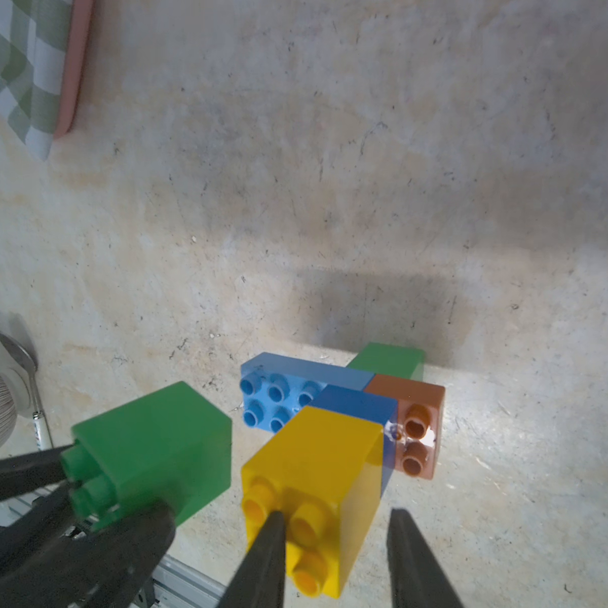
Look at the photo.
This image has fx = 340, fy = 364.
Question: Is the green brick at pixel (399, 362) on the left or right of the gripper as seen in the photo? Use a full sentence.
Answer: The side of the gripper that the green brick at pixel (399, 362) is on is the right.

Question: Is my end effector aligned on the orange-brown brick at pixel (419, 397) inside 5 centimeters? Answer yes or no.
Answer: Yes.

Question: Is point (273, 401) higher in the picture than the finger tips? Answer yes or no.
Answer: Yes.

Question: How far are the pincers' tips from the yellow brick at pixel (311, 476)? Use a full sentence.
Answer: Distance from the claw tips to the yellow brick at pixel (311, 476) is estimated at 1.4 centimeters.

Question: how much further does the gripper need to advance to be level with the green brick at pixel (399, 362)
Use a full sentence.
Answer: For the fingertips to be even with the green brick at pixel (399, 362), the arm must advance 8.7 centimeters.

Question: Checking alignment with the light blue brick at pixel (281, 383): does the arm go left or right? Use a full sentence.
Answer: To bring the tool in line with the light blue brick at pixel (281, 383), nudge it left.

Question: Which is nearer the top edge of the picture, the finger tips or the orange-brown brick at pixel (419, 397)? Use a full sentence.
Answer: The orange-brown brick at pixel (419, 397) is closer to the top edge than the finger tips.

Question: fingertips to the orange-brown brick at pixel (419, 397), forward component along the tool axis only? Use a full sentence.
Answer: The remaining forward travel before the fingers are even with the orange-brown brick at pixel (419, 397) is 4.8 centimeters.

